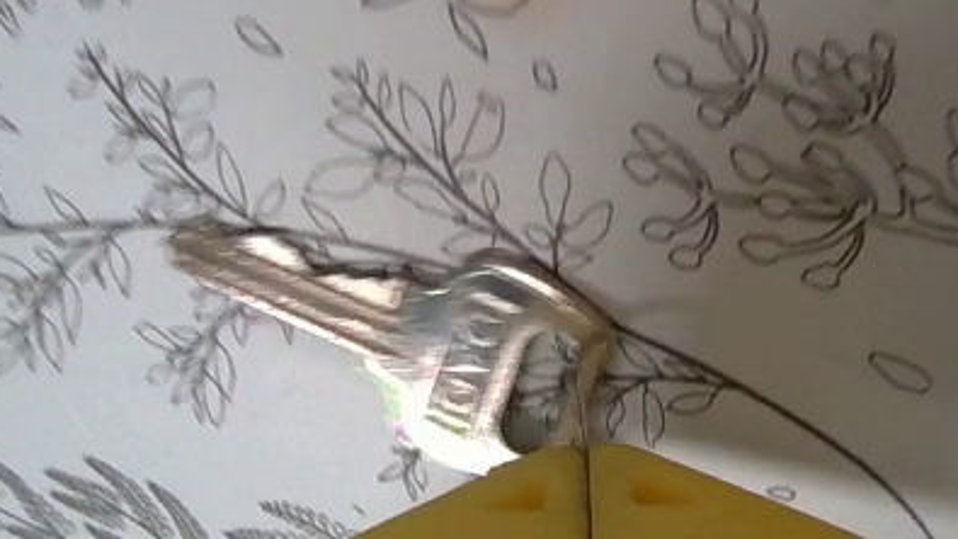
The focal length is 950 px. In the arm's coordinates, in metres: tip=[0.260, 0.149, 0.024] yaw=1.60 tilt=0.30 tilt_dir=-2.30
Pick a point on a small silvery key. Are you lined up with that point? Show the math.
Small silvery key: at (447, 343)
Going straight down, the gripper lands at: (612, 418)
Error right in the picture ~ -0.020 m
Error up in the picture ~ 0.008 m
Picture right, in the arm's axes = (cos(yaw), sin(yaw)) = (cos(1.60), sin(1.60)) = (-0.029, 1.000)
Picture up, in the arm's axes = (-sin(yaw), cos(yaw)) = (-1.000, -0.029)
Move = error right * picture right + error up * picture up = -0.020 * (-0.029, 1.000) + 0.008 * (-1.000, -0.029) = (-0.007, -0.020) m
New position = tip + move = (0.260, 0.149) + (-0.007, -0.020) = (0.253, 0.129) m
Distance to move = sqrt((-0.007)**2 + (-0.020)**2) = 0.021 m
Lined up (within 0.02 m)? 0.021 >= 0.02, so no
